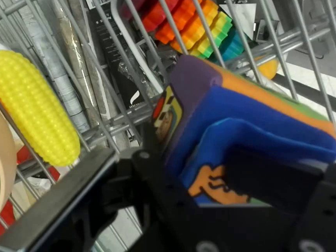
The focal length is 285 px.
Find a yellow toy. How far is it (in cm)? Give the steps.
Position in the image: (33, 108)
Edge pixels: (14, 121), (55, 93)
Size in the image = √((55 − 14)² + (121 − 93)²) = 50 px
Physical size ≈ 3.2 cm
Distance = focal length × physical size ÷ size in the image = 285 × 3.2 ÷ 50 = 18.2 cm
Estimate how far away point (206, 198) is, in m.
0.137
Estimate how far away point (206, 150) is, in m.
0.129
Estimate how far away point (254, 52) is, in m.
0.211
